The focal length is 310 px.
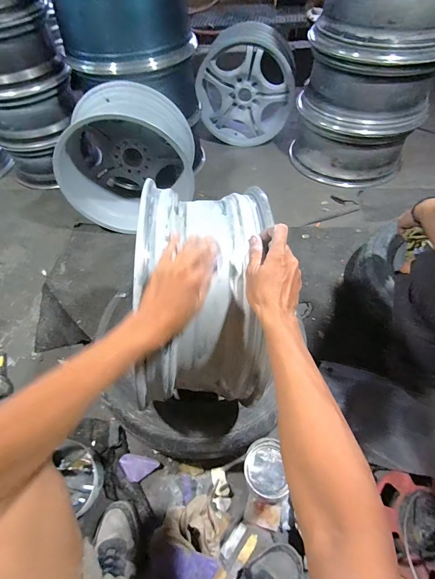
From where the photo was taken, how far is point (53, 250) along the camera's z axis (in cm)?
119.6

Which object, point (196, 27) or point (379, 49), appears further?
point (196, 27)

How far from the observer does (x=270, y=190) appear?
1340 millimetres

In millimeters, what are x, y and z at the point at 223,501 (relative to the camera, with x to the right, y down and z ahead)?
(13, 484, 710)

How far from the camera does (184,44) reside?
110.7cm

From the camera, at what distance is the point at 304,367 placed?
36.1 cm

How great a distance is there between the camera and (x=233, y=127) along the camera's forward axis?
5.074 ft

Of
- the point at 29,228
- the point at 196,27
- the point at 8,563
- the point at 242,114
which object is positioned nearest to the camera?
the point at 8,563

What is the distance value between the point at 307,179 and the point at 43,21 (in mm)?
1157

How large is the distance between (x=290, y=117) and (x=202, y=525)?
5.165 feet

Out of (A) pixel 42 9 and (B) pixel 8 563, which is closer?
(B) pixel 8 563

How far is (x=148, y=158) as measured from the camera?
119.5 cm

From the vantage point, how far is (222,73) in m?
1.37

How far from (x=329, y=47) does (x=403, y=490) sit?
1.33 meters

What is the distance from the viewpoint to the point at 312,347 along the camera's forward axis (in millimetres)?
961

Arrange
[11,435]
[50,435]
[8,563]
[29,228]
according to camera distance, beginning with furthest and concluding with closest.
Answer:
[29,228], [8,563], [50,435], [11,435]

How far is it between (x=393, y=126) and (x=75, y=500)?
1510mm

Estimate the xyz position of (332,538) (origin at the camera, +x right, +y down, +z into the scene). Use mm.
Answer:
(96, 208, 260)

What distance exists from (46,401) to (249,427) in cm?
45.8

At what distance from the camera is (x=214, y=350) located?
1.645ft

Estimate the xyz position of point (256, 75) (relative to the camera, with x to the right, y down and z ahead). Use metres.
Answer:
(0.170, -0.926, 1.349)

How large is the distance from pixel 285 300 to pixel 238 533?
0.57 m
